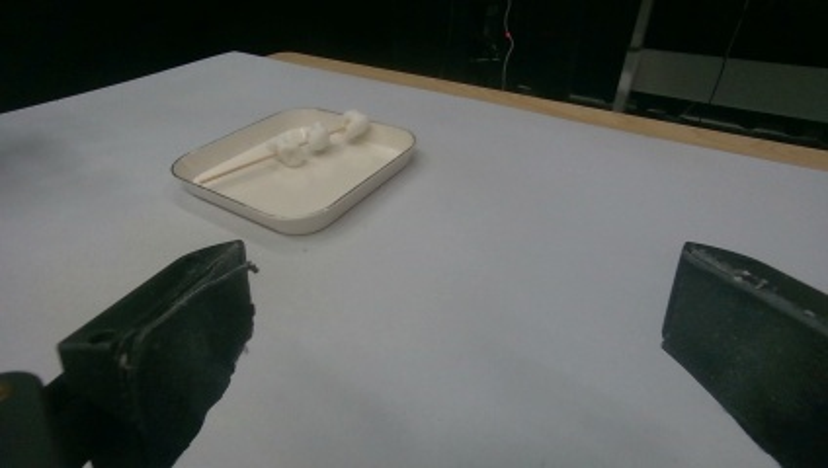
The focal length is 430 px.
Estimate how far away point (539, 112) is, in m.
0.481
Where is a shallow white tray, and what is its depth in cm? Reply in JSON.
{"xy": [291, 199], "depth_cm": 30.7}
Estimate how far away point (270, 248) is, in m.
0.265
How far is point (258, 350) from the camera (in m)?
0.204
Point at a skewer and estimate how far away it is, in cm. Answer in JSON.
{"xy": [284, 145], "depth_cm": 36.4}
